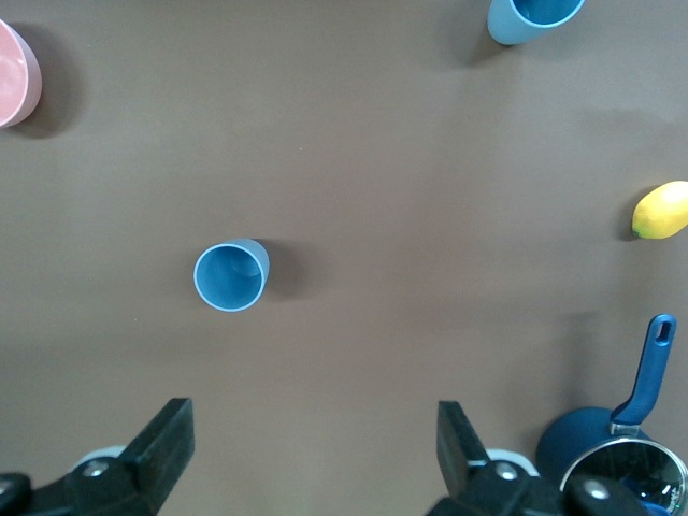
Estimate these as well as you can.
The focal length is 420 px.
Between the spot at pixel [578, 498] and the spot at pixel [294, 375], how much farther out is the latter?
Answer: 508 millimeters
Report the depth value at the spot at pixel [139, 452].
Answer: 114 millimeters
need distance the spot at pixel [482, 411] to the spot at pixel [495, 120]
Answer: 408 millimeters
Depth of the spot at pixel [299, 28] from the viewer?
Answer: 505 millimeters
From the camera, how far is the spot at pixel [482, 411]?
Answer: 610 millimeters
